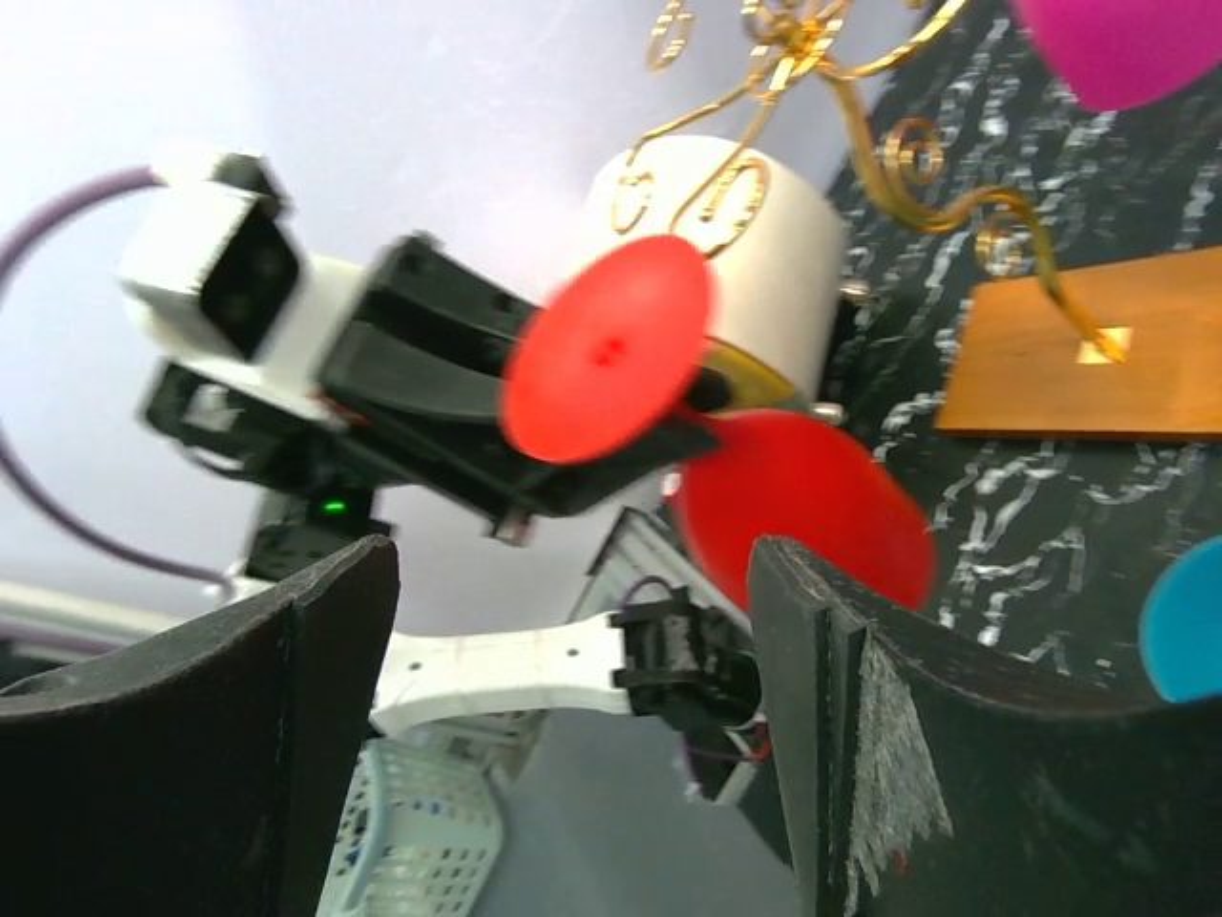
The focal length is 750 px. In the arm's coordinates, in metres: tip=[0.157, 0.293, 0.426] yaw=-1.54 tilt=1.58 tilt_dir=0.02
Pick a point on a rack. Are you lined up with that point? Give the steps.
Rack: at (812, 48)
Where the gripper would land if it went straight down: right of the image
Gap right in the image ≈ 0.056 m (as if seen from straight overhead; perspective puts the point's pixel left of the landing spot)
Gap up in the image ≈ 0.265 m
Image right, in the arm's axes = (cos(yaw), sin(yaw)) = (cos(-1.54), sin(-1.54)) = (0.031, -1.000)
Image up, in the arm's axes = (-sin(yaw), cos(yaw)) = (1.000, 0.031)
Move = gap right × image right + gap up × image up = 0.056 × (0.031, -1.000) + 0.265 × (1.000, 0.031) = (0.267, -0.048) m
Target = tip + move = (0.157, 0.293) + (0.267, -0.048) = (0.424, 0.245) m
Distance to move = √(0.267² + (-0.048)²) = 0.271 m
Lined up (within 0.02 m)? 0.271 ≥ 0.02, so no
